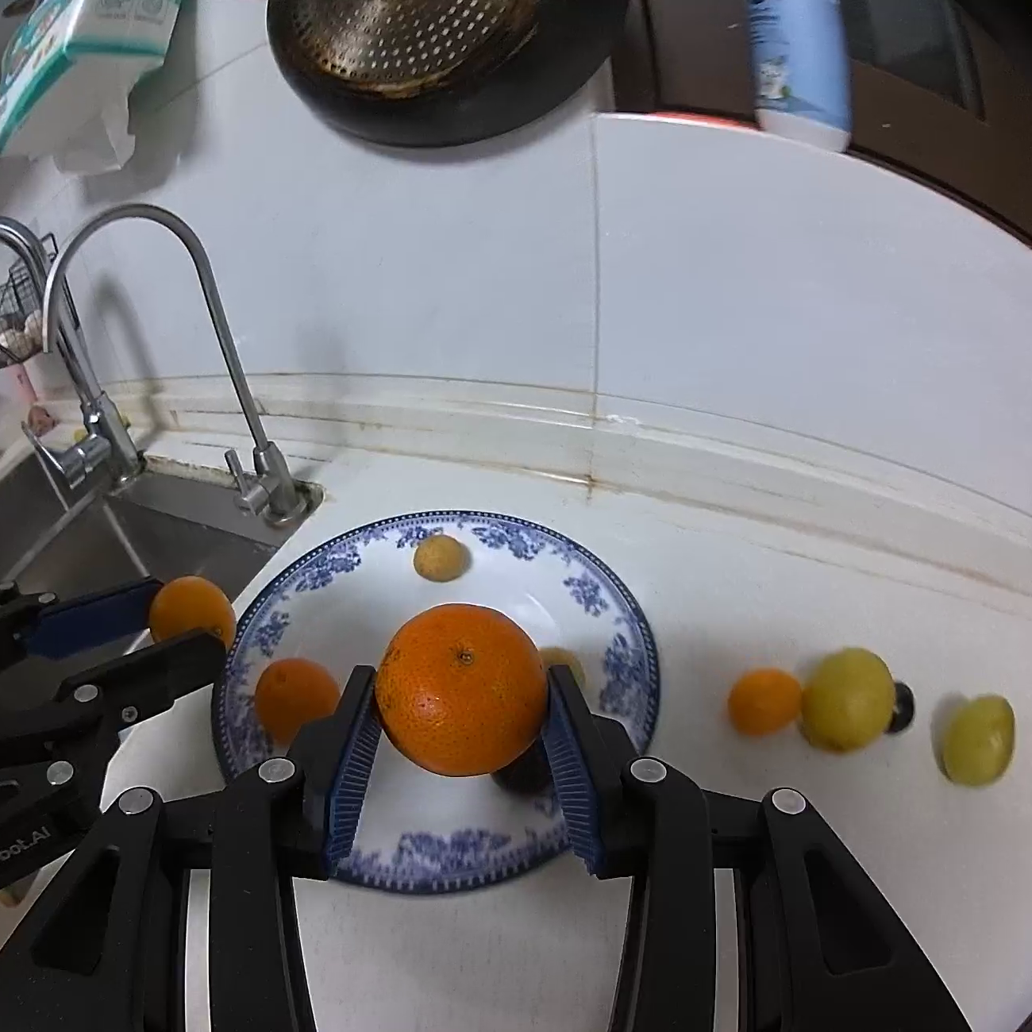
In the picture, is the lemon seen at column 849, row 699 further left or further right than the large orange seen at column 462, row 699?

right

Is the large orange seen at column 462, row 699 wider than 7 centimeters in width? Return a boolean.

False

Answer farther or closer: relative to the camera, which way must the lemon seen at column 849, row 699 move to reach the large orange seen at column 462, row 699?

closer

